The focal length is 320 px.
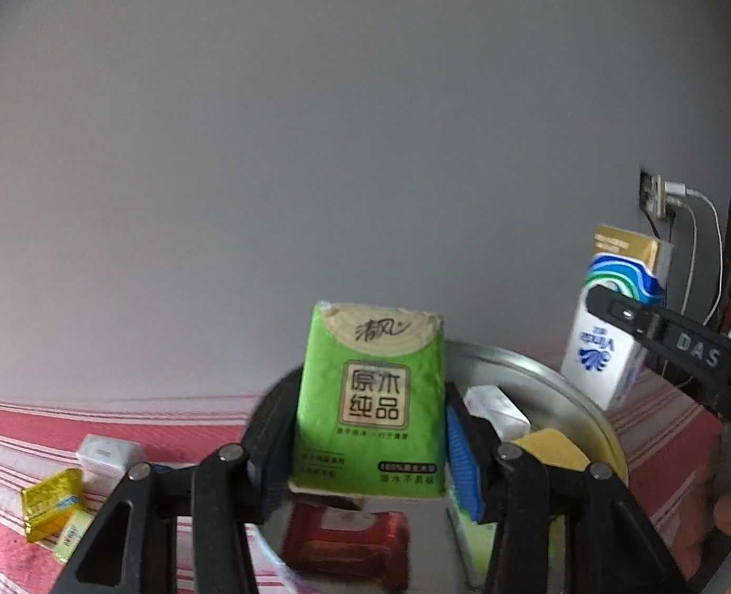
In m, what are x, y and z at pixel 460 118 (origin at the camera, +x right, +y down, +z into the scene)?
(0.100, -0.191, 0.300)

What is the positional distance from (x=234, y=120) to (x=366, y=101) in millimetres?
124

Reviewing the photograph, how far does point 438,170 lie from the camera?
1.045ft

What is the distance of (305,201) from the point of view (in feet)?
0.977

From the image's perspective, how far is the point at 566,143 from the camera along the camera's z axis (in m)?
0.350

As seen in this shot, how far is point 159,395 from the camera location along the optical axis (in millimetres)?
336

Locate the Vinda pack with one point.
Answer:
[610,334]

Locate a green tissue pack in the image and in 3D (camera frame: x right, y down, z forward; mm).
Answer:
(371, 397), at (2, 30, 95)

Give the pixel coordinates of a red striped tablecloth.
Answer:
(21,428)

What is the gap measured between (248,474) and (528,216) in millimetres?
415

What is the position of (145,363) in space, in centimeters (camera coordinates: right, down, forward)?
(-26.0, 7.7, 31.6)

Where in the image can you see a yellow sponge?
(547, 447)

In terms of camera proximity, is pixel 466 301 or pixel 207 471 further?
pixel 466 301

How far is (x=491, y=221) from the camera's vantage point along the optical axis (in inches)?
14.16

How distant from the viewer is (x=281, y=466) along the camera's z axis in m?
0.078

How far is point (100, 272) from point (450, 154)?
397mm

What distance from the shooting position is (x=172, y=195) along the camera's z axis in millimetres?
260

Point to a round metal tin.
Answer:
[578, 397]

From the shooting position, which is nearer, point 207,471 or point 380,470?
point 207,471

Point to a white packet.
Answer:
[105, 457]

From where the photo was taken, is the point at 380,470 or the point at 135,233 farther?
the point at 135,233

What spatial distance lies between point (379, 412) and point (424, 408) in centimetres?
1.4

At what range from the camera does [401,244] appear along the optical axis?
1.121ft
